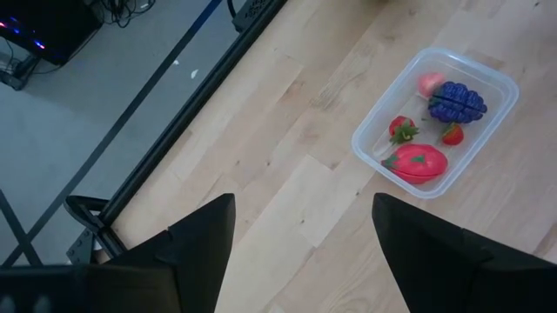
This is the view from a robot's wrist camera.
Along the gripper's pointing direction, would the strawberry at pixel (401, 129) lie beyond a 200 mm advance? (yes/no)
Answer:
Yes
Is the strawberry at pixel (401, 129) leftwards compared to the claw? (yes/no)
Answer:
No
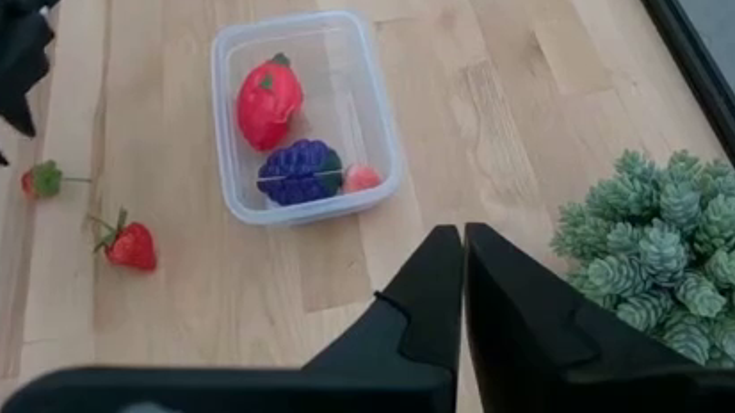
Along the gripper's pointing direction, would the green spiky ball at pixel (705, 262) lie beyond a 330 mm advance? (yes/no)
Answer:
No
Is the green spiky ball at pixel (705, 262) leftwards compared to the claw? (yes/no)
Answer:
No
